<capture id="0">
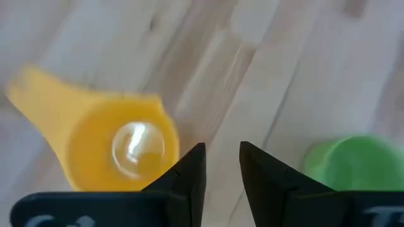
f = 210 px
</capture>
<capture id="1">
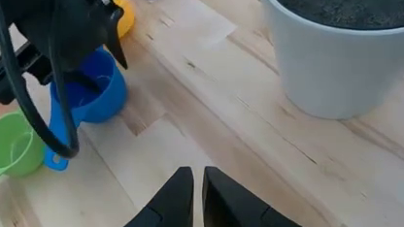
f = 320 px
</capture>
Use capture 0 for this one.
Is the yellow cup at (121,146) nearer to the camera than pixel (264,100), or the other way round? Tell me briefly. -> The closer one is the yellow cup at (121,146).
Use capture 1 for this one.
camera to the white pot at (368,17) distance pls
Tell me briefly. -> It's roughly 0.214 m from the lens.
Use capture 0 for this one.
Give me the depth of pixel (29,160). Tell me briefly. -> Approximately 0.170 m.
